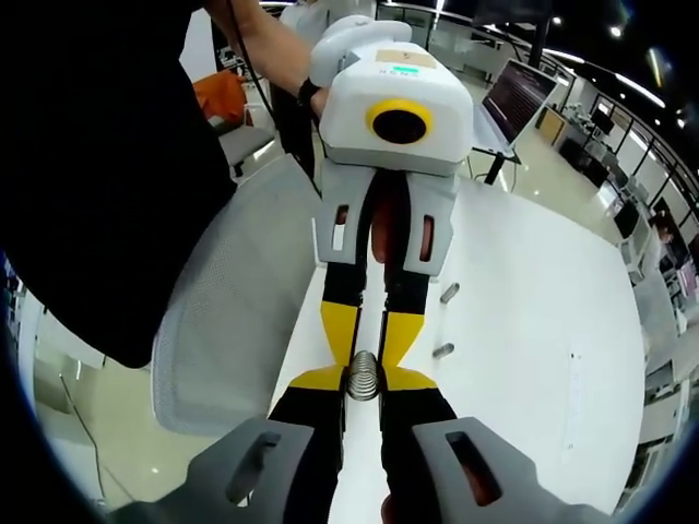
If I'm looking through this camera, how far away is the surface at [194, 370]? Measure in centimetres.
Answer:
About 21.3 cm.
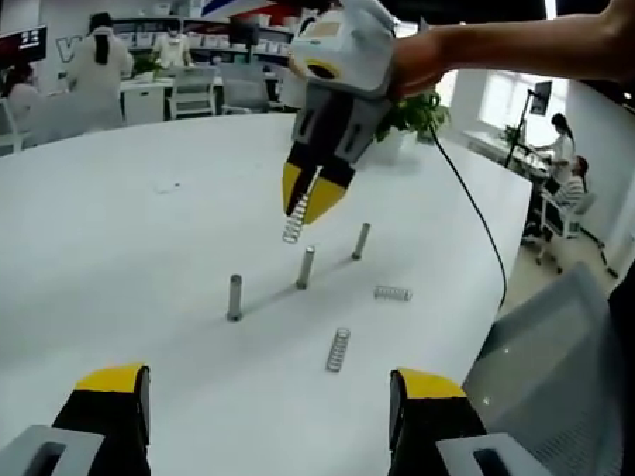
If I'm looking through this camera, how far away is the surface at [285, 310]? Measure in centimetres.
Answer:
About 33.4 cm.
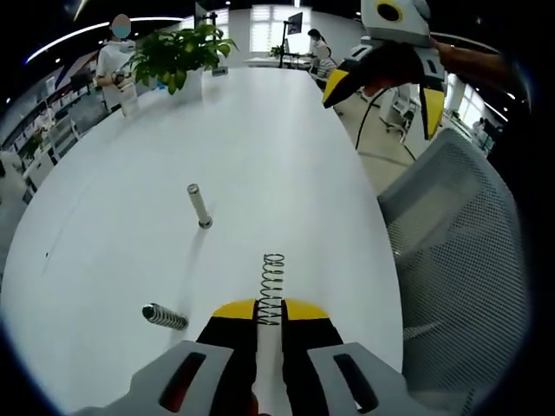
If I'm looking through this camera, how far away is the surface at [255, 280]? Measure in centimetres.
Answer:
About 16.8 cm.
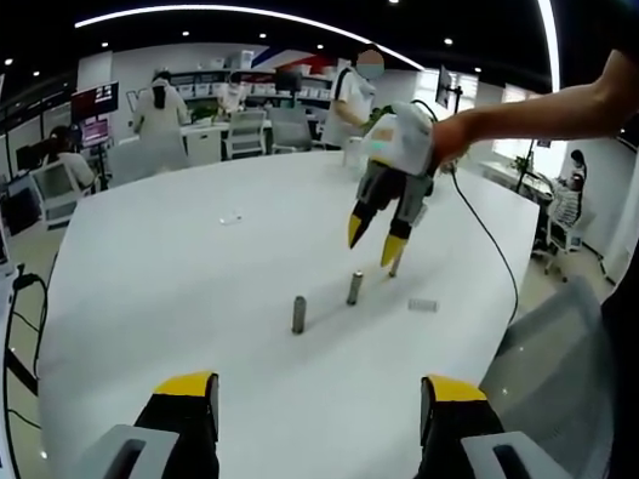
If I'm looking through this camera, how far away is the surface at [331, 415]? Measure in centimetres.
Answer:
About 22.2 cm.
